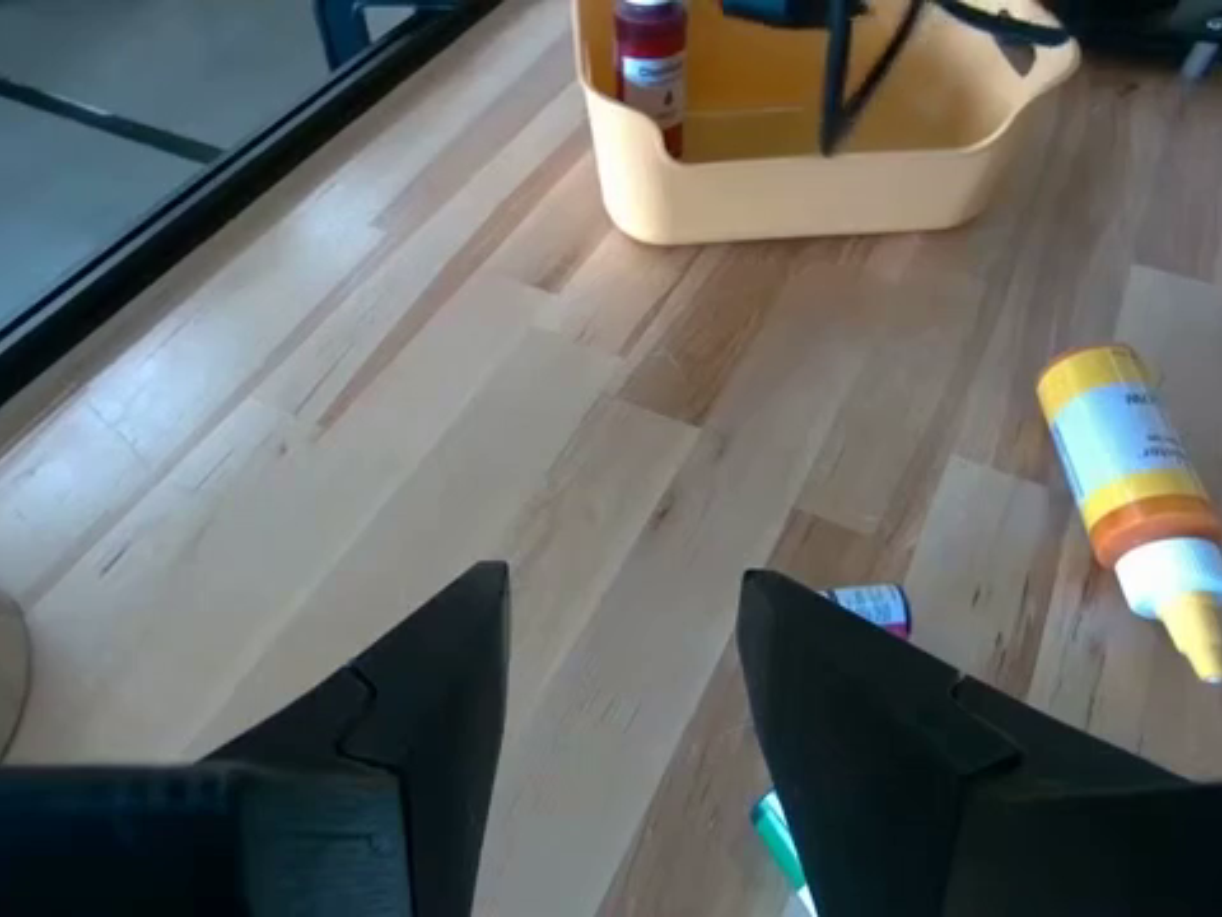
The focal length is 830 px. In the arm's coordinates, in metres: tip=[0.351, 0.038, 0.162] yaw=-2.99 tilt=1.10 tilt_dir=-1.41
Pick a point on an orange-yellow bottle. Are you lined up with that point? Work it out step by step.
Orange-yellow bottle: at (1134, 497)
Spot straight below the gripper: below the image
Error right in the image: about 0.166 m
Error up in the image: about 0.107 m
Image right, in the arm's axes = (cos(yaw), sin(yaw)) = (cos(-2.99), sin(-2.99)) = (-0.989, -0.151)
Image up, in the arm's axes = (-sin(yaw), cos(yaw)) = (0.151, -0.989)
Move = error right * image right + error up * image up = 0.166 * (-0.989, -0.151) + 0.107 * (0.151, -0.989) = (-0.148, -0.131) m
Goal = tip + move = (0.351, 0.038) + (-0.148, -0.131) = (0.203, -0.093) m
Distance to move = sqrt((-0.148)^2 + (-0.131)^2) = 0.198 m
Lined up (within 0.02 m)? 0.198 >= 0.02, so no
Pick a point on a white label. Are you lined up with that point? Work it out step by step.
White label: at (642, 70)
Spot straight below the gripper: below the image
Error right in the image: about 0.025 m
Error up in the image: about 0.337 m
Image right, in the arm's axes = (cos(yaw), sin(yaw)) = (cos(-2.99), sin(-2.99)) = (-0.989, -0.151)
Image up, in the arm's axes = (-sin(yaw), cos(yaw)) = (0.151, -0.989)
Move = error right * image right + error up * image up = 0.025 * (-0.989, -0.151) + 0.337 * (0.151, -0.989) = (0.026, -0.337) m
Goal = tip + move = (0.351, 0.038) + (0.026, -0.337) = (0.377, -0.299) m
Distance to move = sqrt(0.026^2 + (-0.337)^2) = 0.338 m
Lined up (within 0.02 m)? 0.338 >= 0.02, so no
